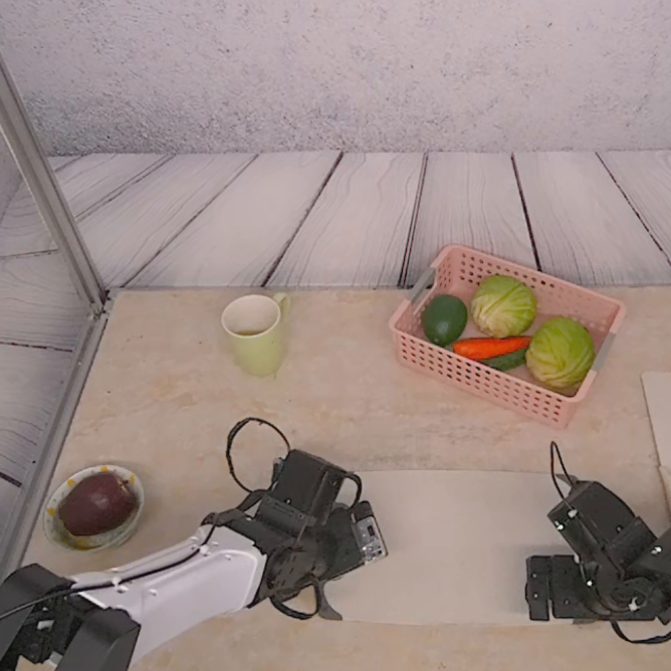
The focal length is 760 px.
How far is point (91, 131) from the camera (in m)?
1.05
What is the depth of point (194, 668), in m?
0.85
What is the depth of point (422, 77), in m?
0.99
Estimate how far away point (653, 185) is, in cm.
111.8
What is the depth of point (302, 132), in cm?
105.7
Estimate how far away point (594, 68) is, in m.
0.98
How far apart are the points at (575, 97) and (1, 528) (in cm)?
95.9
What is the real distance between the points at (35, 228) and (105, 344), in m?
0.20
